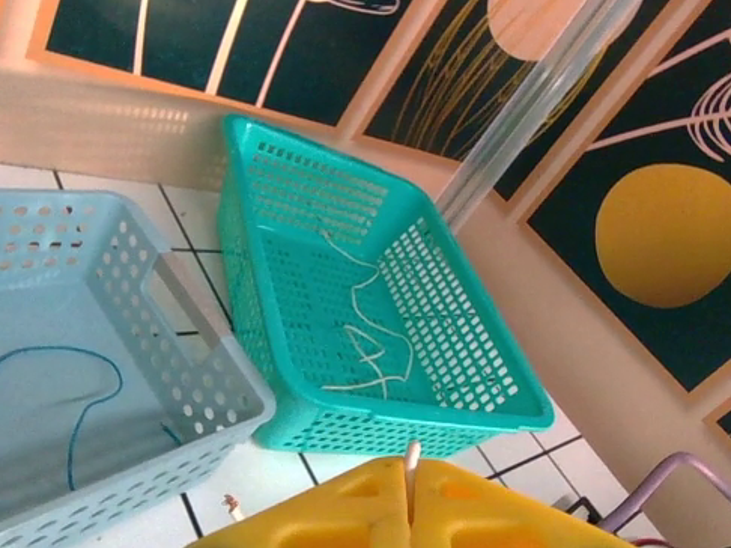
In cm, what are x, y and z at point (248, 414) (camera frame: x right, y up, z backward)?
(-7.1, -8.7, -37.0)

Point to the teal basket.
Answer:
(369, 429)

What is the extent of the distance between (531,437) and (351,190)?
0.340m

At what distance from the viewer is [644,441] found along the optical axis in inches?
28.25

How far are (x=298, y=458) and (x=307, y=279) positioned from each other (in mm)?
222

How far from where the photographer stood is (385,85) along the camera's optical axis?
68.2cm

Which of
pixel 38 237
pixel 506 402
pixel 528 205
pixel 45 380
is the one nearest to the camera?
pixel 45 380

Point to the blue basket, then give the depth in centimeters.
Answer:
(143, 301), 42.8 centimeters

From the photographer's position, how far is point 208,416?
15.48 inches

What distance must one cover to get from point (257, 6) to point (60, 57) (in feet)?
0.554

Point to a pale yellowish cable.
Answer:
[369, 347]

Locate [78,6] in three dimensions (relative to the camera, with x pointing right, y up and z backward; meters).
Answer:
(-0.218, 0.204, -0.461)

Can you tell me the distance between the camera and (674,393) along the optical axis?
27.46 inches

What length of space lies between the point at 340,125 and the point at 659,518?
1.981ft

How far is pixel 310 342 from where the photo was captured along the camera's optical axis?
55.9cm

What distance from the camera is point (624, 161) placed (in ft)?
2.446

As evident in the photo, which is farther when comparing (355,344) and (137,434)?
(355,344)

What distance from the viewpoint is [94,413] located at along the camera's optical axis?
1.279 feet

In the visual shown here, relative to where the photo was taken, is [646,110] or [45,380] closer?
[45,380]

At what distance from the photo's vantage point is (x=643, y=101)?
729 millimetres
